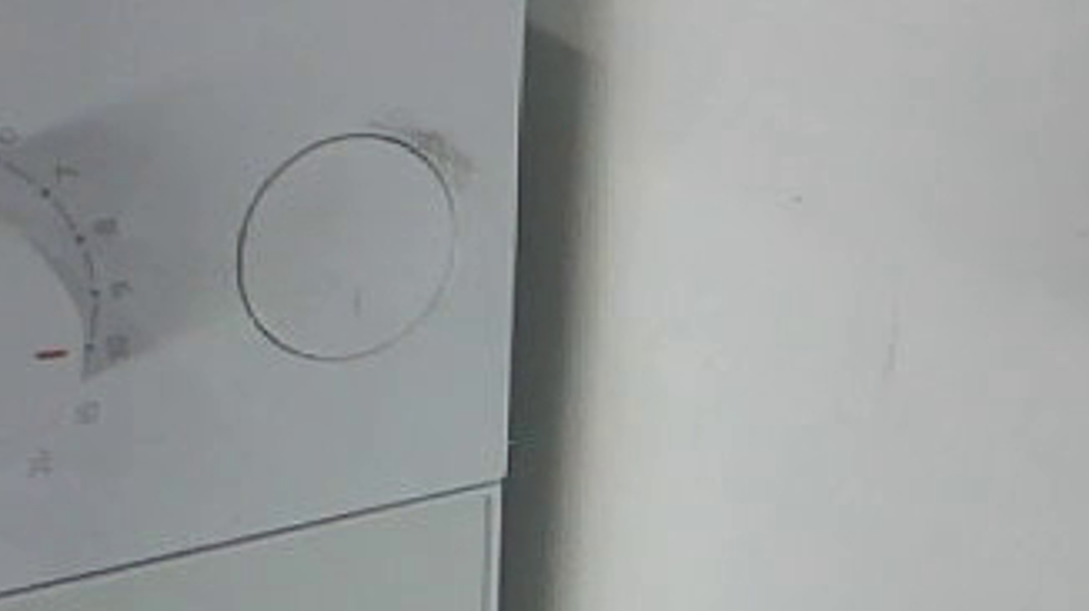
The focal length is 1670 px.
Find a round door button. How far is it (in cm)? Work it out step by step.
Position in the image: (345, 245)
Edges: (347, 138), (347, 358)
Apparent size = 358 - 138 = 220 px
Physical size ≈ 3.4 cm
Distance = focal length × physical size / apparent size = 1670 × 3.4 / 220 = 25.8 cm
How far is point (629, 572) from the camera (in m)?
0.277
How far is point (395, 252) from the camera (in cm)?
25.2
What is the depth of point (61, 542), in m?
0.247
